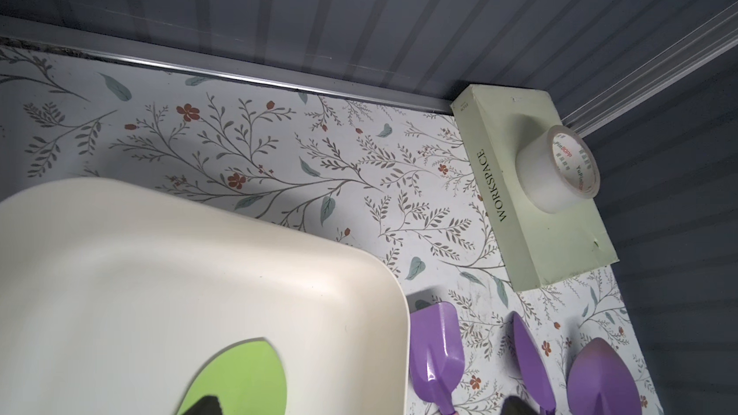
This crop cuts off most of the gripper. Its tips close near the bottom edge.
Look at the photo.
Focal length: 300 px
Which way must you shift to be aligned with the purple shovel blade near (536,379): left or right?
right

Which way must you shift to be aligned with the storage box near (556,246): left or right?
right

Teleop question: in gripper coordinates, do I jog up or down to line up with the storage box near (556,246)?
down

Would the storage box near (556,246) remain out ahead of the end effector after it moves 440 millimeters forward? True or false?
False

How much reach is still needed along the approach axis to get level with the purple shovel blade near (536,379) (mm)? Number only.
168

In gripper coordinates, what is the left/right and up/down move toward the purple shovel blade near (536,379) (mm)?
right by 200, down by 190

